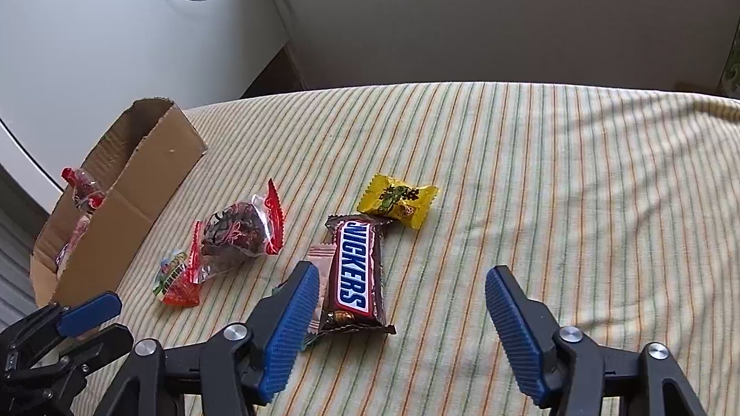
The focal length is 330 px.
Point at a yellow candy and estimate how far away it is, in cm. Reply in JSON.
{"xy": [392, 199], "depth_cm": 19.3}
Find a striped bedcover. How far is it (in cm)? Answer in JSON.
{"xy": [652, 215], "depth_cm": 15.0}
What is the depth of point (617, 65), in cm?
55.4
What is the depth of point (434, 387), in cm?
13.1
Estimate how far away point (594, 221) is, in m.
0.161
